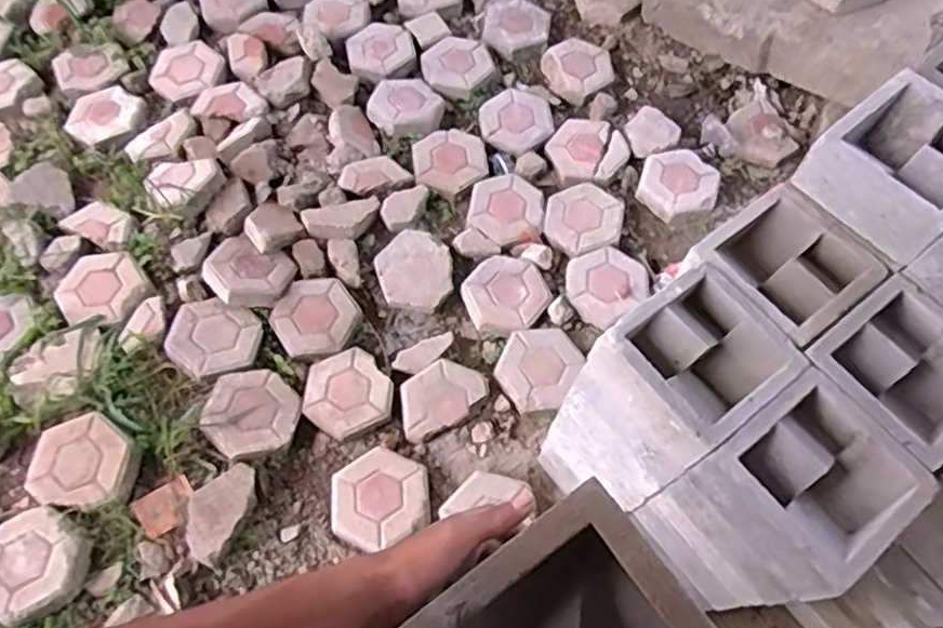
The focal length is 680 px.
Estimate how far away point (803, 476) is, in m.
0.804
